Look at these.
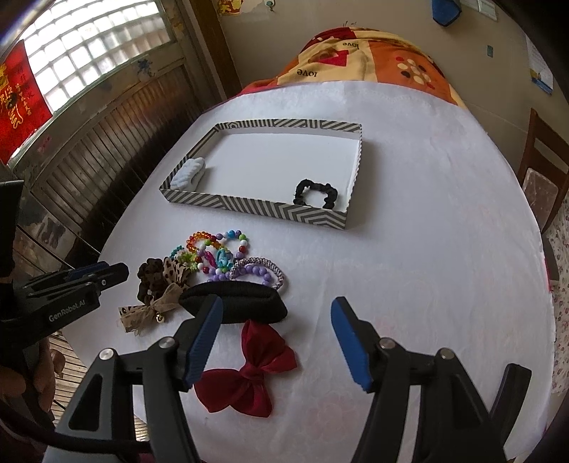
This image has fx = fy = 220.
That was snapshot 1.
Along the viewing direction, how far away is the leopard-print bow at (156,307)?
24.5 centimetres
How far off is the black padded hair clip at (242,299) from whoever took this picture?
20.1 centimetres
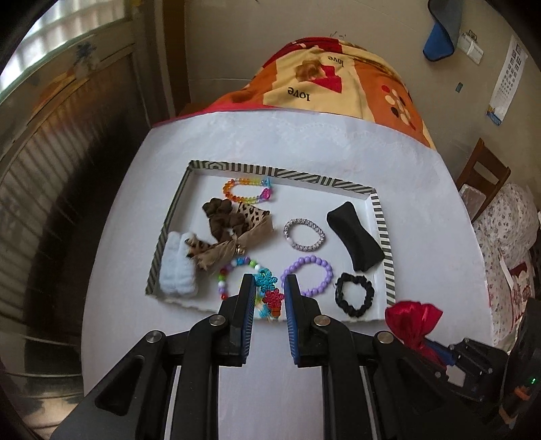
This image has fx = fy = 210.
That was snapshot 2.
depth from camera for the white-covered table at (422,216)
37.6 centimetres
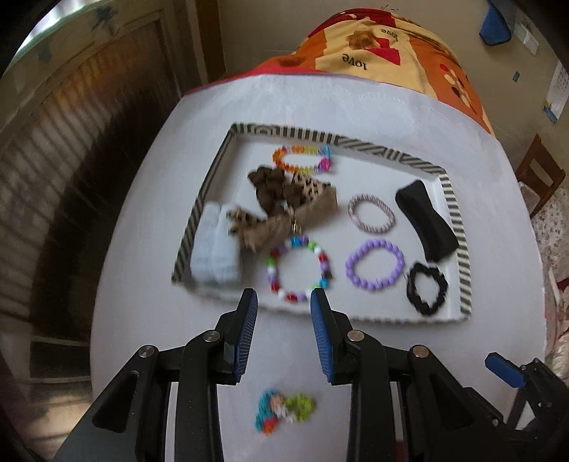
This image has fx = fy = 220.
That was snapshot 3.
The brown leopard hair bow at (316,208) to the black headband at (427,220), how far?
14.4 centimetres
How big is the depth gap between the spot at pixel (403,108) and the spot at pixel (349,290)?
7.5 centimetres
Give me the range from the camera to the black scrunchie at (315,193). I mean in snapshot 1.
31.3 centimetres
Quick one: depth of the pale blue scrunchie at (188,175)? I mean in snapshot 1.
34.8 centimetres
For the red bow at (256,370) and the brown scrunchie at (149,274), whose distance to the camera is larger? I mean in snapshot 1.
the brown scrunchie
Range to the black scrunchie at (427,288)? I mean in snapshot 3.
22.3 centimetres
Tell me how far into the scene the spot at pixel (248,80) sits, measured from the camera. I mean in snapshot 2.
59.4 centimetres
